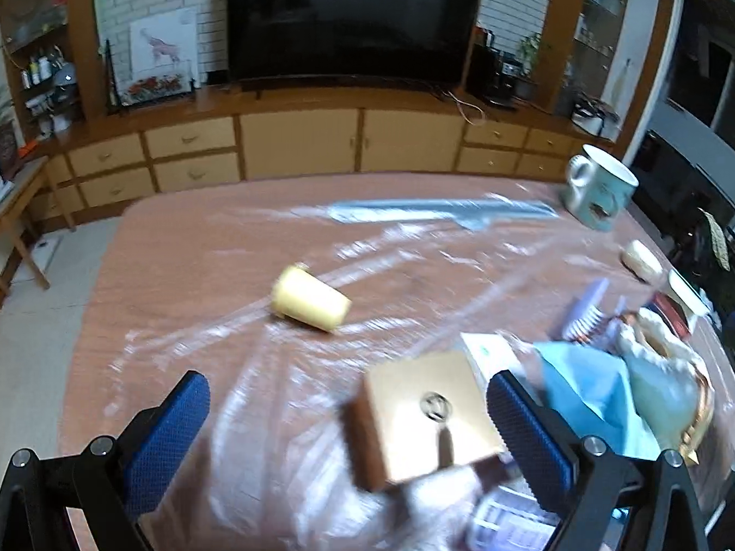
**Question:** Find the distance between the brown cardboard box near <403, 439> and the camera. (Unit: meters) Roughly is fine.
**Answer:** Roughly 0.13m

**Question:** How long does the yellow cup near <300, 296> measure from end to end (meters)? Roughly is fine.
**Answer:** Roughly 0.05m

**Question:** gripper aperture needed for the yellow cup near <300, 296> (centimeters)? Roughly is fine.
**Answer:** Roughly 3cm

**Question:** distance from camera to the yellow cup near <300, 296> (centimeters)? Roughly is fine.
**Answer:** Roughly 19cm

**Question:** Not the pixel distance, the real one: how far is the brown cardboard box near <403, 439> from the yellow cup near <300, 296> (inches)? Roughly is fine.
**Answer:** Roughly 4in

